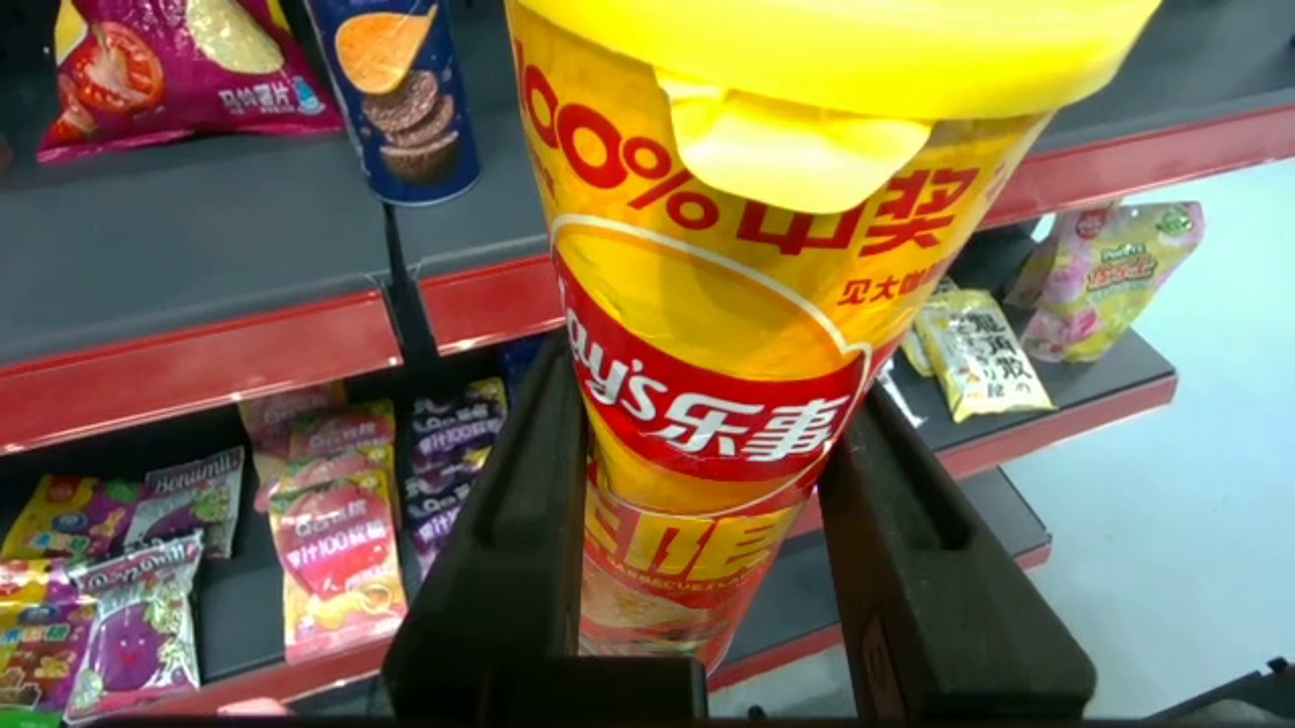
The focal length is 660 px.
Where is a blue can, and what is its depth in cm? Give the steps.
Location: (385, 37)
Edge pixels: (344, 107), (461, 83)
Size in the image = sqrt((461 - 344)**2 + (107 - 83)**2) = 119 px
Physical size ~ 5.9 cm
Depth = focal length * physical size / size in the image = 660 * 5.9 / 119 = 32.7 cm
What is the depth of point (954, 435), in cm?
76.9
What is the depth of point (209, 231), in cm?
35.2
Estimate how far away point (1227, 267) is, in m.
1.797
